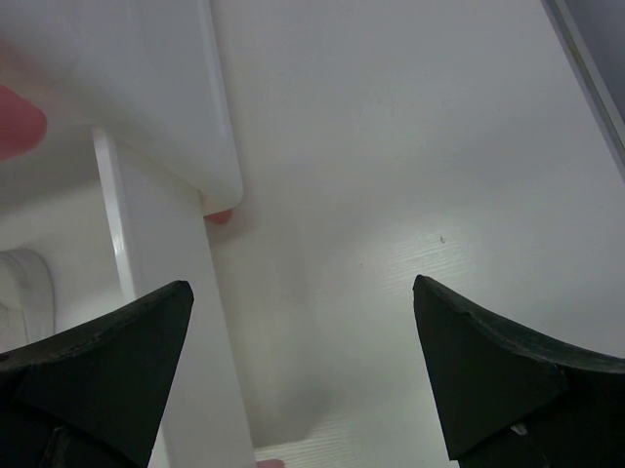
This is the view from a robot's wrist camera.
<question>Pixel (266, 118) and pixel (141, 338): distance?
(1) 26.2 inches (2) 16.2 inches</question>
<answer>2</answer>
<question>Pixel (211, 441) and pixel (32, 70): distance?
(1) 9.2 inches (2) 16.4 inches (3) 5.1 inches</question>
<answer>1</answer>
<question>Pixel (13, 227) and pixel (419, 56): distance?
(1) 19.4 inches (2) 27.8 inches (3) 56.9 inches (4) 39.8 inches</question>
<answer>1</answer>
